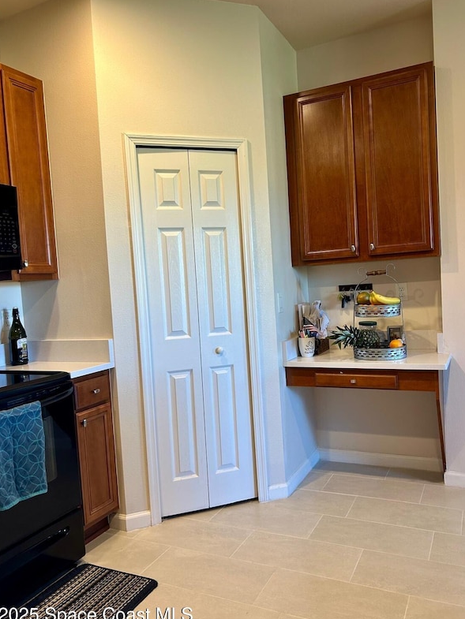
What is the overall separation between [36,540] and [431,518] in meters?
1.98

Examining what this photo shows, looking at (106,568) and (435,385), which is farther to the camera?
(435,385)

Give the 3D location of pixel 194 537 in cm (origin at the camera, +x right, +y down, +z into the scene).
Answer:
(-20, 120, 262)

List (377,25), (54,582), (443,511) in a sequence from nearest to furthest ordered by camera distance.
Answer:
(54,582), (443,511), (377,25)

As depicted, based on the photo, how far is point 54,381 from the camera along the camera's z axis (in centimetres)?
230

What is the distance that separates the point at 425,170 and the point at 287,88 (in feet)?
3.65

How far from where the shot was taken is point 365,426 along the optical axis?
11.6 ft

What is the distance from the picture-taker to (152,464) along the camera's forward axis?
277 centimetres

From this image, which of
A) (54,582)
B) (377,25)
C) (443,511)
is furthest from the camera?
(377,25)

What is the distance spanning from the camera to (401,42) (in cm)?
323

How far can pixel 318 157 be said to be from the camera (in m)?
3.21

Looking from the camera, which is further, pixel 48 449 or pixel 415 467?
pixel 415 467

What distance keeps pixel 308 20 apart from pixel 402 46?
0.65 meters

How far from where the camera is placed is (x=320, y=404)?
12.1ft

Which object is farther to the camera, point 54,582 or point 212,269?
point 212,269

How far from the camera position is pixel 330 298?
141 inches

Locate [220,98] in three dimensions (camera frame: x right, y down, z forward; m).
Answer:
(-0.07, -1.21, 2.85)

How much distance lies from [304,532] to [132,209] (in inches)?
76.3

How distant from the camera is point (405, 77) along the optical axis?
2.94 meters

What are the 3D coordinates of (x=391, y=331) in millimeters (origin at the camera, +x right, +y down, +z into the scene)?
(1019, 142, 3199)

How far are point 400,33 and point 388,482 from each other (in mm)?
2899

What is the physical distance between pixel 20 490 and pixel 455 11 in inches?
134

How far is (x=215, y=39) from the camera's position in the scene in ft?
9.34
